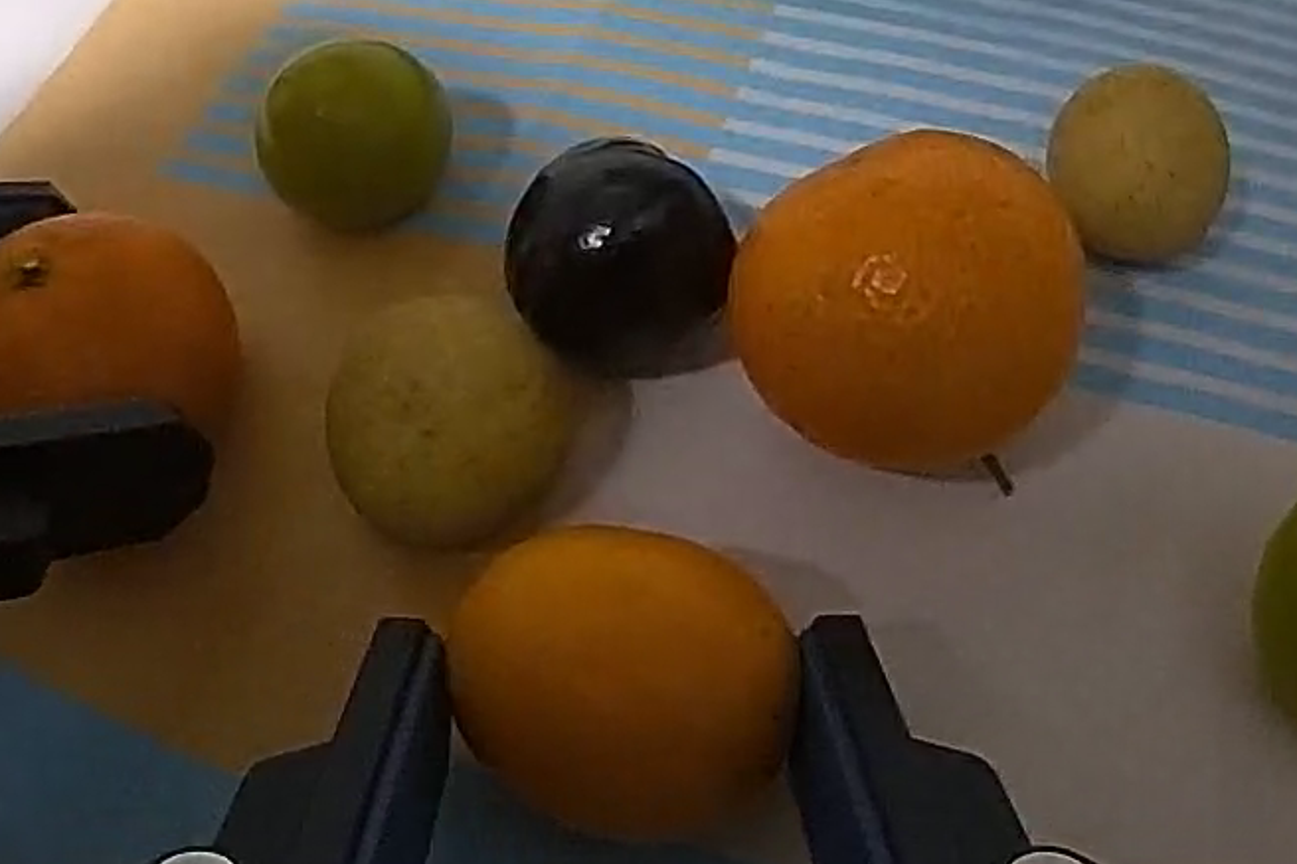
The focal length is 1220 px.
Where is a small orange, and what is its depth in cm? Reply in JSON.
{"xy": [625, 677], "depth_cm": 10.4}
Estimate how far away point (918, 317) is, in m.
0.12
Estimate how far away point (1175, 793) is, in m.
0.12
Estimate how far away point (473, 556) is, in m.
0.14
